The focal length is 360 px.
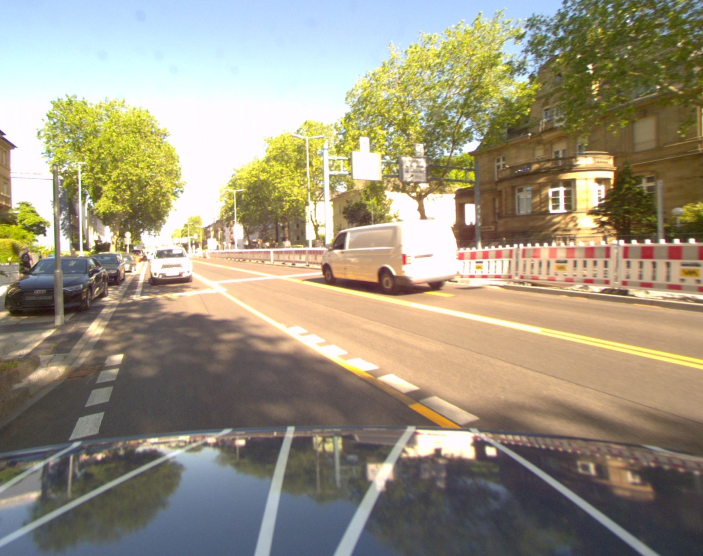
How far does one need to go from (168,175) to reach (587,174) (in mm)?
41117

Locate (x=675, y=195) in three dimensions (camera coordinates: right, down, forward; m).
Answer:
(20.63, -5.54, 26.94)

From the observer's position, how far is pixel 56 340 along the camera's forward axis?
6220mm

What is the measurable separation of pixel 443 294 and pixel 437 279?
2.04 meters

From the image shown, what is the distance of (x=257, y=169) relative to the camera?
171 ft

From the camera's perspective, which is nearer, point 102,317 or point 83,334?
point 83,334

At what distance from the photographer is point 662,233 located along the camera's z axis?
63.7 ft

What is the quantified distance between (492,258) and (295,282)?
7.29 meters

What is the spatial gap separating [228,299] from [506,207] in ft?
90.5

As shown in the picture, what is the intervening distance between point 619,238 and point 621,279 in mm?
9259

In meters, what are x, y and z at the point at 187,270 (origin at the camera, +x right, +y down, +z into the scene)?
(-7.28, -0.27, 14.60)

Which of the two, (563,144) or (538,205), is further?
(563,144)

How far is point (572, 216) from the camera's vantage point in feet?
94.3

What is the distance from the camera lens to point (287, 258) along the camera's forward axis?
81.2 ft

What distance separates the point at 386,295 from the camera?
10.6 metres

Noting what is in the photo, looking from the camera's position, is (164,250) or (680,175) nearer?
(164,250)

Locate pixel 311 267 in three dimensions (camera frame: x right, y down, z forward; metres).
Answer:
(-2.63, -0.67, 21.21)

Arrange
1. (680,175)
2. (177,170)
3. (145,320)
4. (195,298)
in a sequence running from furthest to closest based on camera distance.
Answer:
(177,170), (680,175), (195,298), (145,320)

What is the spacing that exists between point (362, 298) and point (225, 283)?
25.4ft

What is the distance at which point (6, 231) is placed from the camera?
22.6 metres

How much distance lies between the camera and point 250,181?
193 ft

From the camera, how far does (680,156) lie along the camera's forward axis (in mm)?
26404

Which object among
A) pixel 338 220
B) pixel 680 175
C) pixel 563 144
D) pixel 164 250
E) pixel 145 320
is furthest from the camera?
pixel 338 220
